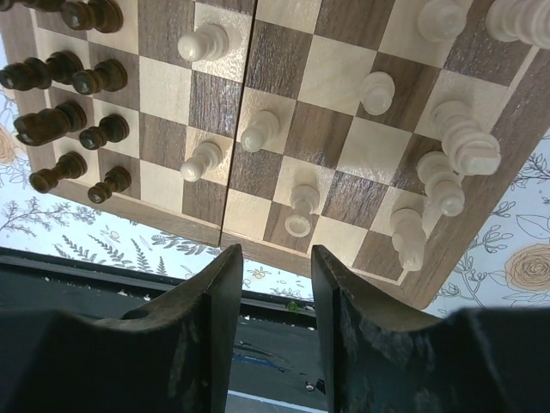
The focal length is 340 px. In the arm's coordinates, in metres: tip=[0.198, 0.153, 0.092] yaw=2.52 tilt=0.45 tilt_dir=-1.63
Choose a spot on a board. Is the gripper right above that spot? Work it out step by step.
Board: at (314, 47)
Going straight down, the gripper lands at: (288, 224)
Offset right in the image: about 0.006 m
Offset up in the image: about 0.081 m
Image right, in the arm's axes = (cos(yaw), sin(yaw)) = (cos(2.52), sin(2.52)) = (-0.813, 0.582)
Image up, in the arm's axes = (-sin(yaw), cos(yaw)) = (-0.582, -0.813)
Move = offset right * image right + offset up * image up = 0.006 * (-0.813, 0.582) + 0.081 * (-0.582, -0.813) = (-0.052, -0.062) m
New position = tip + move = (0.198, 0.153) + (-0.052, -0.062) = (0.146, 0.091) m
Distance to move = sqrt((-0.052)^2 + (-0.062)^2) = 0.081 m
Lined up (within 0.02 m)? 0.081 >= 0.02, so no
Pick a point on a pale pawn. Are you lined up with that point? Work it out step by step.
Pale pawn: at (207, 157)
Going straight down, the gripper lands at: (288, 224)
Offset right in the image: about -0.049 m
Offset up in the image: about 0.026 m
Image right, in the arm's axes = (cos(yaw), sin(yaw)) = (cos(2.52), sin(2.52)) = (-0.813, 0.582)
Image up, in the arm's axes = (-sin(yaw), cos(yaw)) = (-0.582, -0.813)
Move = offset right * image right + offset up * image up = -0.049 * (-0.813, 0.582) + 0.026 * (-0.582, -0.813) = (0.025, -0.050) m
New position = tip + move = (0.198, 0.153) + (0.025, -0.050) = (0.223, 0.103) m
Distance to move = sqrt(0.025^2 + (-0.050)^2) = 0.056 m
Lined up (within 0.02 m)? 0.056 >= 0.02, so no
